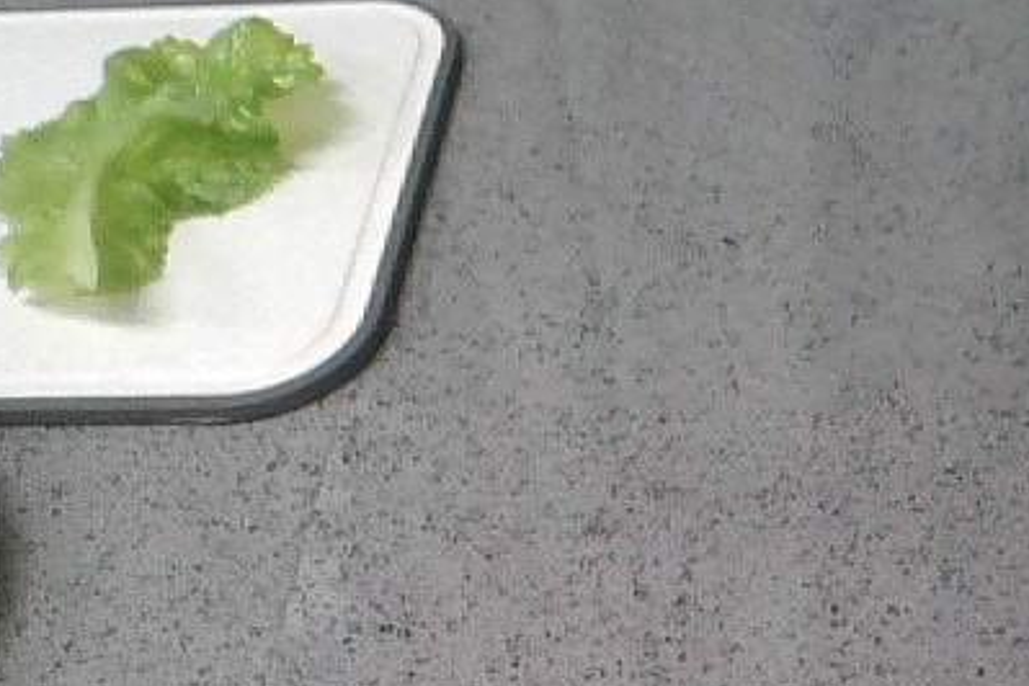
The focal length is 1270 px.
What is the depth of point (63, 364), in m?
0.410
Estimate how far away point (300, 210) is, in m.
0.455
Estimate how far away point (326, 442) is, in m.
0.391
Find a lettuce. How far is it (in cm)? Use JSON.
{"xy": [174, 140], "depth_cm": 46.0}
